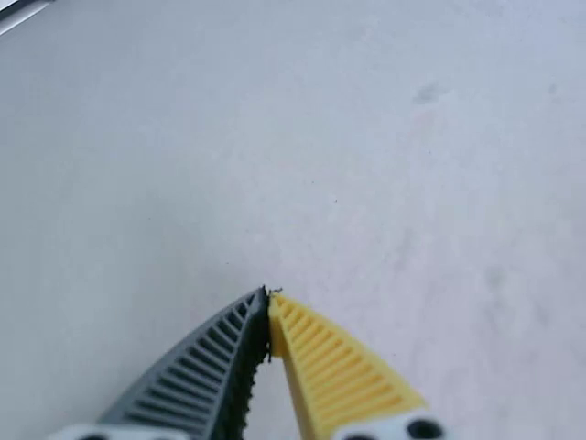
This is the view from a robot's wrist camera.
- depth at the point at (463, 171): 0.220 metres
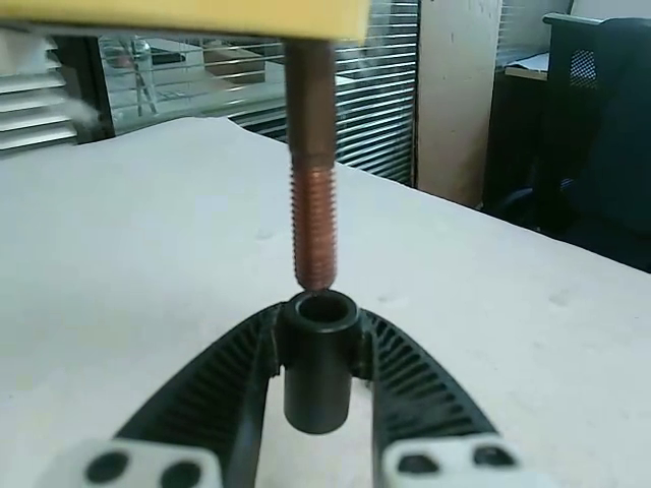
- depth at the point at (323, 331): 0.117 metres
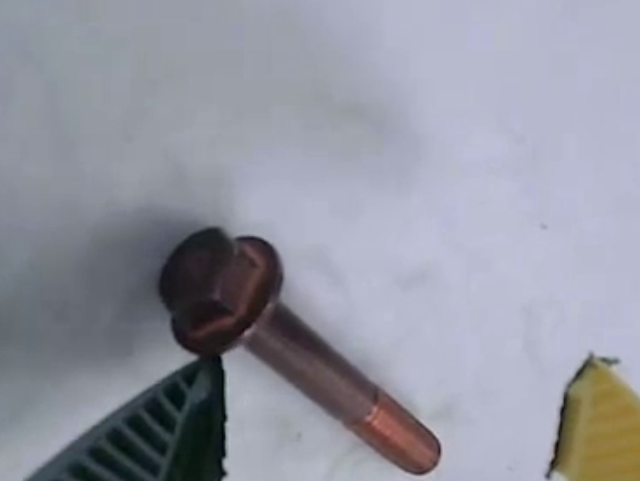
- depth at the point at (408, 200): 0.153 metres
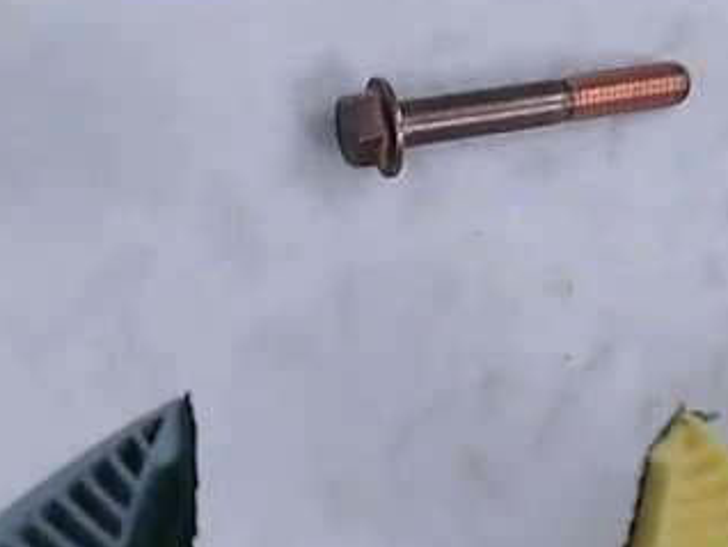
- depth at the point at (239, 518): 0.214 metres
